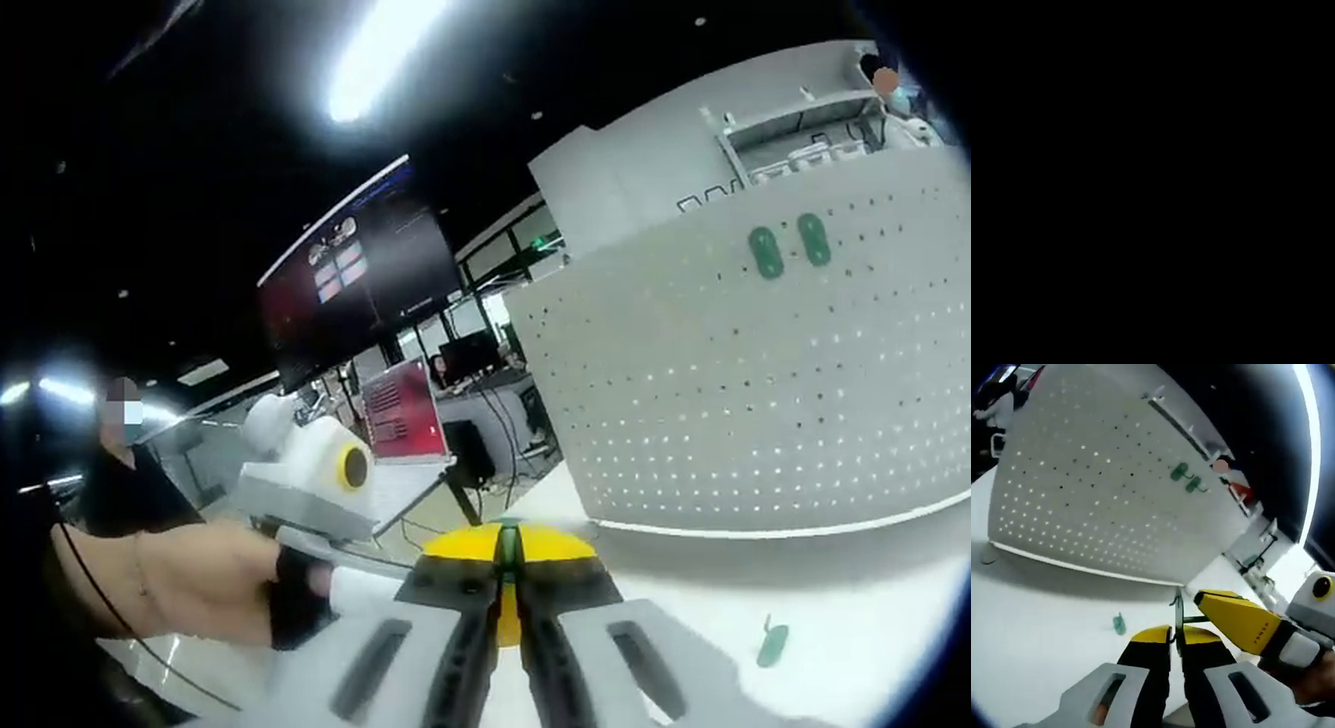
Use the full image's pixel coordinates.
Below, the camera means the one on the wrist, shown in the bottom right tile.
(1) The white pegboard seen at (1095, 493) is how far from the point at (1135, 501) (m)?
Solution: 0.083
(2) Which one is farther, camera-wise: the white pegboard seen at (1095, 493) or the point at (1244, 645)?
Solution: white pegboard seen at (1095, 493)
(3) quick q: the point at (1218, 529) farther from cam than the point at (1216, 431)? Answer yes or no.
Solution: No.
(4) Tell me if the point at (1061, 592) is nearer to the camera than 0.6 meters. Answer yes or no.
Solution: Yes.
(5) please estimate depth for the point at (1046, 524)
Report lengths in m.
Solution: 0.265
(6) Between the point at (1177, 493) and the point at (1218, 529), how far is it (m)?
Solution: 0.225
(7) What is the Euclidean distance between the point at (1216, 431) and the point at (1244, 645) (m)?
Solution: 3.702
